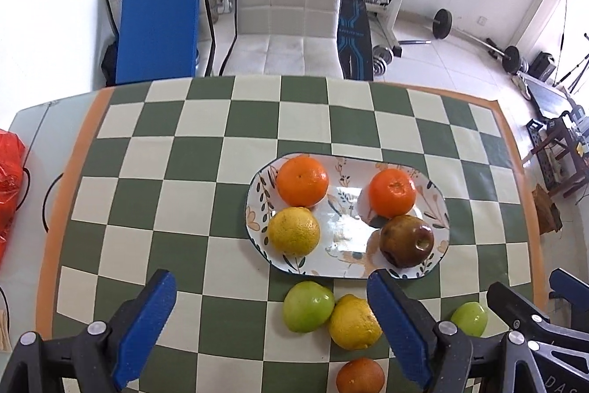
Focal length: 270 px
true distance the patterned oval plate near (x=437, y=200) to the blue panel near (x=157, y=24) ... 926 millimeters
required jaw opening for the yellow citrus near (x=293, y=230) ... 54 millimeters
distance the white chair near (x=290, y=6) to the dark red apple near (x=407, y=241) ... 934 millimeters
